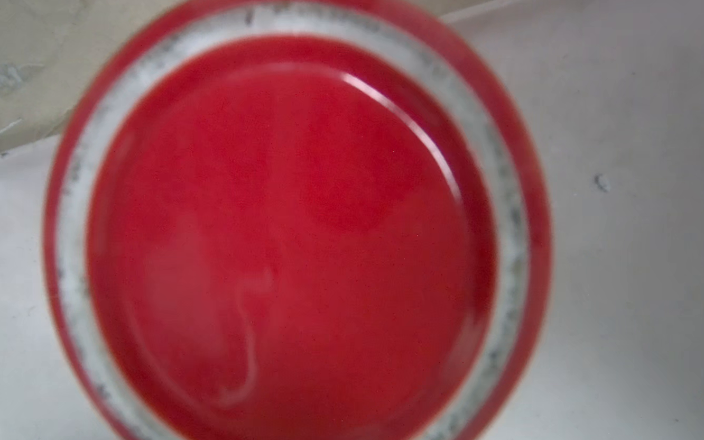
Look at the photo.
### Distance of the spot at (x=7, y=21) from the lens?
~128 millimetres

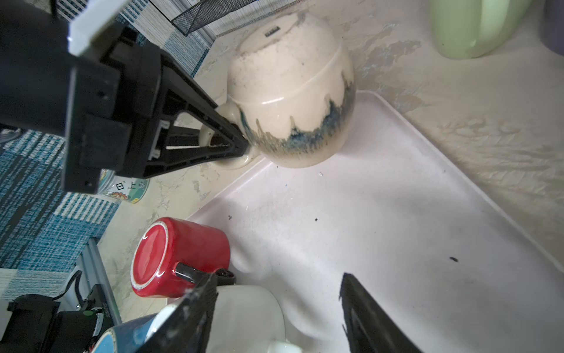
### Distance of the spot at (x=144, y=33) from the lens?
~603 millimetres

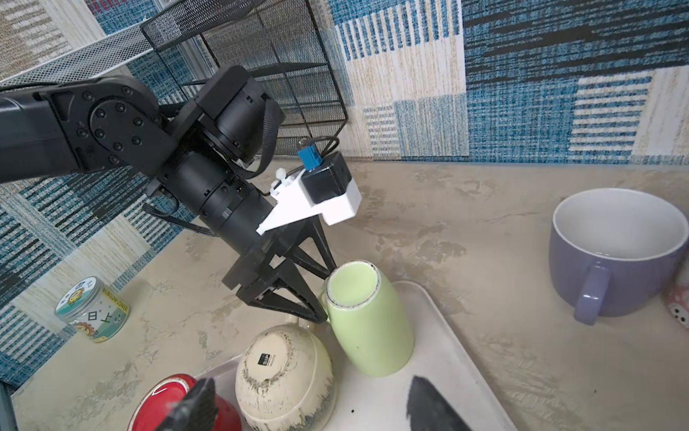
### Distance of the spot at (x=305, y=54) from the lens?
~611 millimetres

